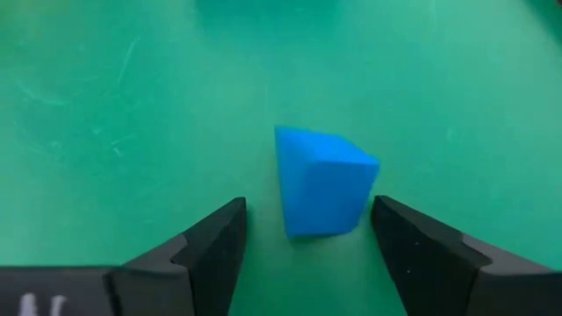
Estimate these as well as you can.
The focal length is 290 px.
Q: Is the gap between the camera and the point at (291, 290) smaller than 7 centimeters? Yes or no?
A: no
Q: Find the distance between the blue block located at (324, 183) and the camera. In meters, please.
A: I'd say 0.097 meters.
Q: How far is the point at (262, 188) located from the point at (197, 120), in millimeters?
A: I get 45 millimeters.
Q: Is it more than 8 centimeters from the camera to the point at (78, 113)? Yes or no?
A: yes
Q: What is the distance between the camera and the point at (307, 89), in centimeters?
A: Its depth is about 13.6 centimeters.
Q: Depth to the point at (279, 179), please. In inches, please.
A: It's about 4.6 inches away.
